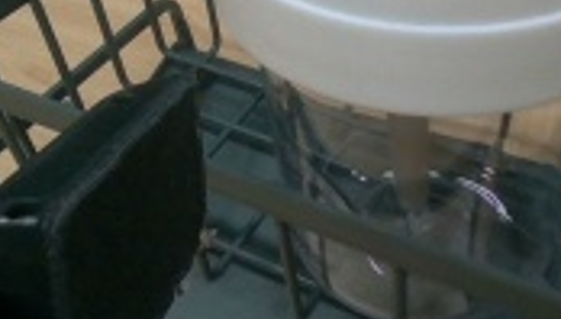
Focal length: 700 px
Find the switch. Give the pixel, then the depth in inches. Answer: I can't spot any switch.
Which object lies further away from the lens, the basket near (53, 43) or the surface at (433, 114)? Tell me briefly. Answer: Probably the basket near (53, 43).
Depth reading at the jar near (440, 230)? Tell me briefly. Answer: Looks like 5.1 inches.
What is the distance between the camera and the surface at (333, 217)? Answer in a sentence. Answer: It's 5.3 inches away.
